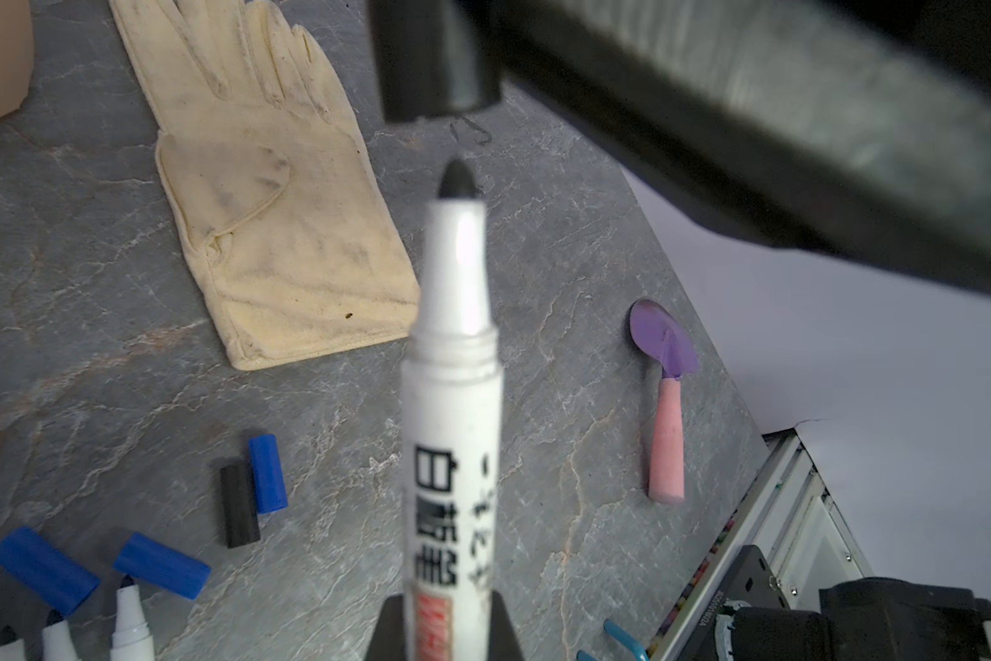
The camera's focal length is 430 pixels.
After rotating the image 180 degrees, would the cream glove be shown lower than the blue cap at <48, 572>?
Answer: yes
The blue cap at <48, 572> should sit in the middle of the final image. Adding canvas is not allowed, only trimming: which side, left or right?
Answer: right
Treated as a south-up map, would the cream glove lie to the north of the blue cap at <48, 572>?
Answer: no
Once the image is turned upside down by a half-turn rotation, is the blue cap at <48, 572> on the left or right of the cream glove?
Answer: right
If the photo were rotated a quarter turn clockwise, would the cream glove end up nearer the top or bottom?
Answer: top
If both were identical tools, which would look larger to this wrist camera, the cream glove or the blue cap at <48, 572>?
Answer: the blue cap
